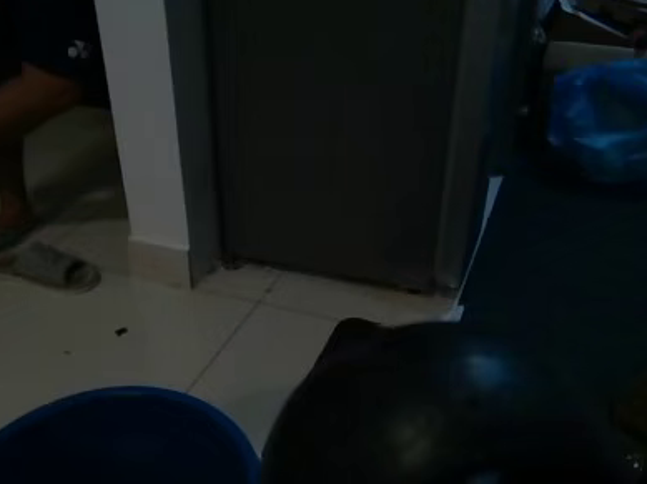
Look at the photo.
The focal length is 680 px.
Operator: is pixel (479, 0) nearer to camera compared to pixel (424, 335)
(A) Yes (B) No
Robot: B
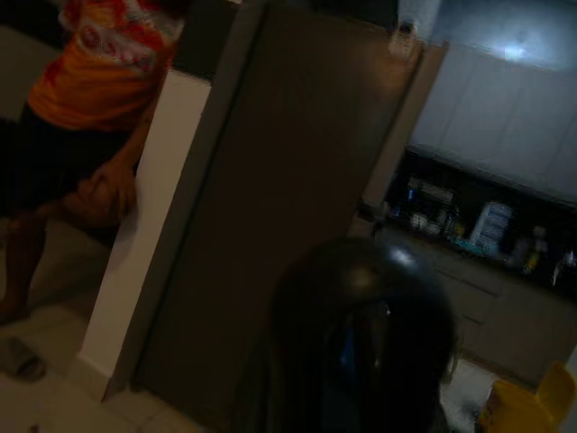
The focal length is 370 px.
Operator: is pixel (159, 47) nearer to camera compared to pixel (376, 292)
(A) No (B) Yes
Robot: A
